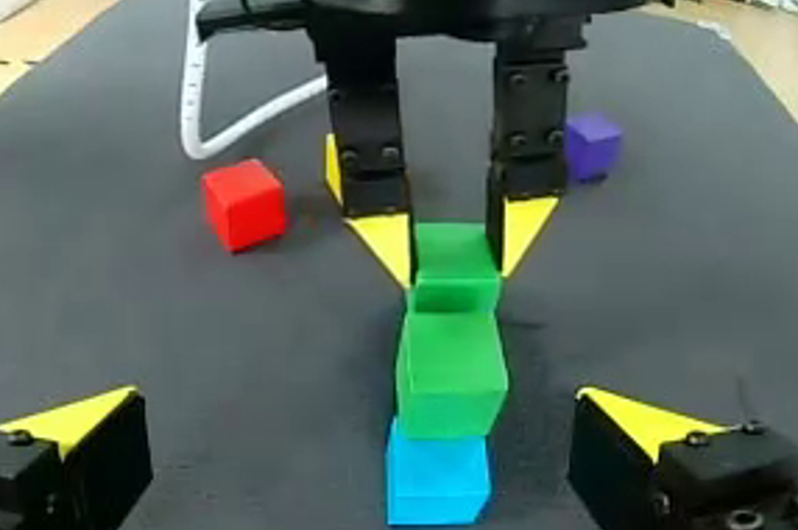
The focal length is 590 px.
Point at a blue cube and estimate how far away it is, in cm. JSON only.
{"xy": [439, 478], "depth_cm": 16.9}
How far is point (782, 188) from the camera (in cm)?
36.3
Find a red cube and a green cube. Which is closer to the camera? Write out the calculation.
Red cube: at (246, 210), depth ≈ 27.5 cm
Green cube: at (453, 380), depth ≈ 16.6 cm
Depths: 16.6 < 27.5
Closer to the camera: green cube
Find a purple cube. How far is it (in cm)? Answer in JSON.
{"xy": [595, 140], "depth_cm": 33.7}
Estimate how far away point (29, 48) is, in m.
2.200
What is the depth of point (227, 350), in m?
0.236
